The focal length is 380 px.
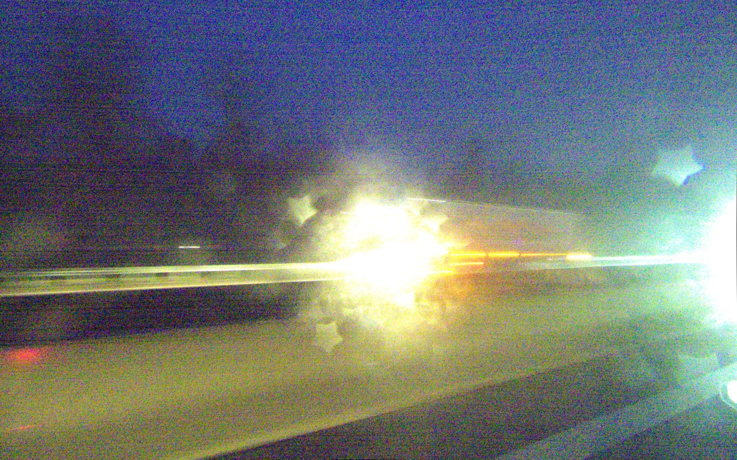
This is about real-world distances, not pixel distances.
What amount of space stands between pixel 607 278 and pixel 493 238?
16.5m

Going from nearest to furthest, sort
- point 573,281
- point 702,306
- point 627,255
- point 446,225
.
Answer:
1. point 573,281
2. point 702,306
3. point 627,255
4. point 446,225

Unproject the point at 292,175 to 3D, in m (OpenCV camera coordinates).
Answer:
(-5.85, -4.12, 28.12)

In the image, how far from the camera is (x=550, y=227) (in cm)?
2526

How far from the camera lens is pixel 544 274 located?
6.57 m

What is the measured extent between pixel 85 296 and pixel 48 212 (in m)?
25.4

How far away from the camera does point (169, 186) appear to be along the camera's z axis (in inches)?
1471

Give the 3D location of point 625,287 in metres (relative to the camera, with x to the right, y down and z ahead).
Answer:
(3.82, 0.79, 5.69)

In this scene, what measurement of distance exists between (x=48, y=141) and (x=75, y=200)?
344 centimetres

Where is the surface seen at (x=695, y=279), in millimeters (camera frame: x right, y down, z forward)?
(5982, 829, 6972)

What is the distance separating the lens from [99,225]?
23593 millimetres

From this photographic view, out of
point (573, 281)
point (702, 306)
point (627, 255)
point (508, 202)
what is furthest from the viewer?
point (508, 202)

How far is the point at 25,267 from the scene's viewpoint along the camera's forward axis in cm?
1611

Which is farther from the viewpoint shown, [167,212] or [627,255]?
[167,212]

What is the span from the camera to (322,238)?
1272 inches

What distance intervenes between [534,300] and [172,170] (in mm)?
39904

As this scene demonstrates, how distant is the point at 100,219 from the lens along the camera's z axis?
77.6 ft

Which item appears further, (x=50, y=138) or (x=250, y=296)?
(x=50, y=138)

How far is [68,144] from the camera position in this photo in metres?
22.6

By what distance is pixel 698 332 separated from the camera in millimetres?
5975

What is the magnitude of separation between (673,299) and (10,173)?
29.5 m

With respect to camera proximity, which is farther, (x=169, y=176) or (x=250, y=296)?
(x=169, y=176)

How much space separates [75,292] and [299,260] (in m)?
18.6
